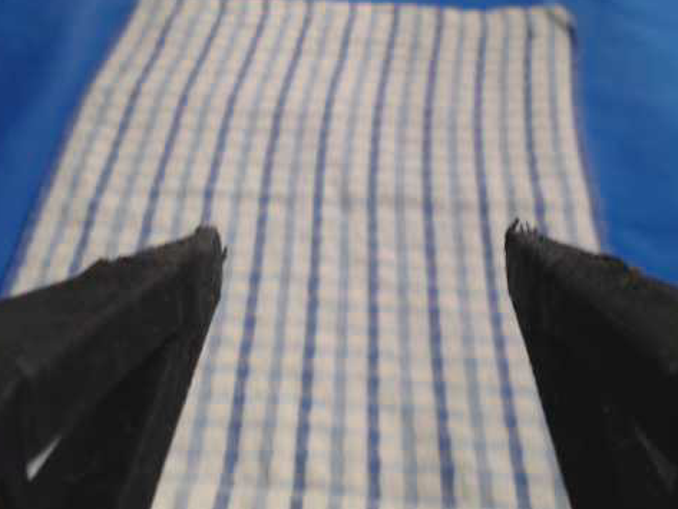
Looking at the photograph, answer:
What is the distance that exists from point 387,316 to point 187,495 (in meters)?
0.114

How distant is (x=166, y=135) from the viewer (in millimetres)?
484

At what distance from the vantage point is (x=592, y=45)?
1.795 feet

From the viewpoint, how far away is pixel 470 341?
1.267ft

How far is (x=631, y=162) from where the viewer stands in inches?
18.48

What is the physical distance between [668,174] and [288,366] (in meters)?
0.225

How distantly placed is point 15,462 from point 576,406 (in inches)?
3.15

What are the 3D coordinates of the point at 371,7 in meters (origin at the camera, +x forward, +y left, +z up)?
(0.577, -0.021, 0.158)

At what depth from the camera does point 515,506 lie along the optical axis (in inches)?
13.10

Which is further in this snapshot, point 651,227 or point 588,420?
point 651,227

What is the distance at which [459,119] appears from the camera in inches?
19.46

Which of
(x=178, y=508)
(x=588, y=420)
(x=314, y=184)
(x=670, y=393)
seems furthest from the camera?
(x=314, y=184)

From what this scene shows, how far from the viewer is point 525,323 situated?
0.499 ft

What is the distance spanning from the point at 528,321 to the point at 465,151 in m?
0.333

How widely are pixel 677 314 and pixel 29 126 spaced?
438mm

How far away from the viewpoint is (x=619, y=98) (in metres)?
0.509

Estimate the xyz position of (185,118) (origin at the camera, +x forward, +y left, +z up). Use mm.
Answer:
(495, 83, 74)

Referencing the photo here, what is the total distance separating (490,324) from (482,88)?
0.176m

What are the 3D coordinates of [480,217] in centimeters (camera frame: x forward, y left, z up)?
(44.0, -6.9, 1.8)

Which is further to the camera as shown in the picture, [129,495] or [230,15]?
[230,15]

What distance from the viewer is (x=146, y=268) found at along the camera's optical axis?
0.133 meters

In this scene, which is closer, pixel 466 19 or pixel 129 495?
pixel 129 495

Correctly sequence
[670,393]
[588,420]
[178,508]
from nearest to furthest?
[670,393]
[588,420]
[178,508]
